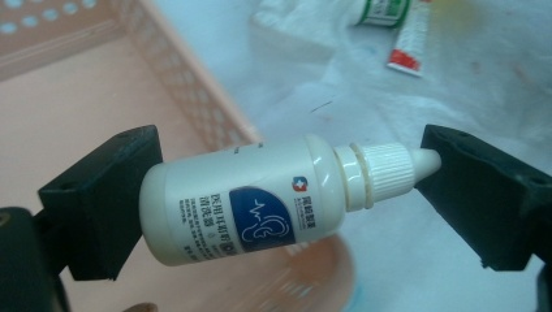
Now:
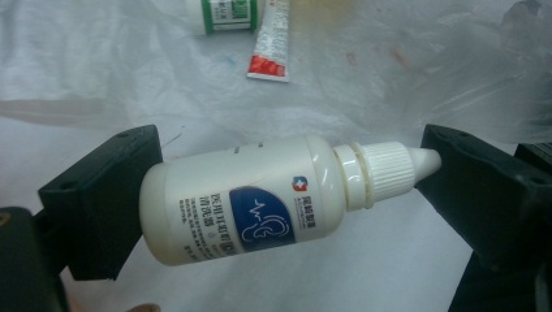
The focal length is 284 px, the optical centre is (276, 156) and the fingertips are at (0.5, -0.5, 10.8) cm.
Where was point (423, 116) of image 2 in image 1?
[539, 129]
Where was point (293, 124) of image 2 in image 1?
[424, 112]
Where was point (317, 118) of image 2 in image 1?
[444, 111]
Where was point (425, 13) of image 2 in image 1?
[548, 39]
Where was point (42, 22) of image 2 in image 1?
out of view
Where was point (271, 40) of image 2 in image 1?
[412, 39]
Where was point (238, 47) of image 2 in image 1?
[380, 40]
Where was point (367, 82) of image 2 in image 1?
[489, 90]
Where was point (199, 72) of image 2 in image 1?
[348, 54]
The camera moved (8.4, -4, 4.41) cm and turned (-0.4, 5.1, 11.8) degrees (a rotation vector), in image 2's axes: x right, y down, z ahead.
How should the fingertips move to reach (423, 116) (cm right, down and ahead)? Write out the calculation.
Match in image 1: (539, 129)
Lens distortion: small
Corrected for the turn = (539, 129) rotated by (0.4, -5.1, -11.8) degrees = (486, 82)
Shift in x = 486 - 423 = 63 px
Pixels from centre = 486 - 276 = 210 px
Depth = (focal length · move right - pixels from centre · move ahead) / shift = (284 · 8.4 - 210 · 4.41) / 63 = (2385.6 - 926.1) / 63 = 1459.5 / 63 = 23.2 cm
Right of the camera = (x - centre x) · depth / focal length = (423 - 276) · 23.2 / 284 = 12.0 cm
Down from the camera = (y - centre y) · depth / focal length = (116 - 156) · 23.2 / 284 = -3.3 cm
Offset = (right, down, depth) - fingertips = (12.0, -3.3, 23.2) - (0.5, -0.5, 10.8) = (11.5, -2.8, 12.4) cm
Between the fingers? no
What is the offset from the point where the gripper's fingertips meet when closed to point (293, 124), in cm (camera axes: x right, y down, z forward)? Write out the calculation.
Match in image 1: (424, 112)
Lens distortion: small
Corrected for the turn = (424, 112) rotated by (0.4, -5.1, -11.8) degrees = (382, 86)
Shift in x = 382 - 293 = 89 px
Pixels from centre = 382 - 276 = 106 px
Depth = (focal length · move right - pixels from centre · move ahead) / shift = (284 · 8.4 - 106 · 4.41) / 89 = (2385.6 - 467.46) / 89 = 1918.14 / 89 = 21.6 cm
Right of the camera = (x - centre x) · depth / focal length = (293 - 276) · 21.6 / 284 = 1.3 cm
Down from the camera = (y - centre y) · depth / focal length = (124 - 156) · 21.6 / 284 = -2.4 cm
Offset = (right, down, depth) - fingertips = (1.3, -2.4, 21.6) - (0.5, -0.5, 10.8) = (0.8, -1.9, 10.8) cm
Between the fingers? no
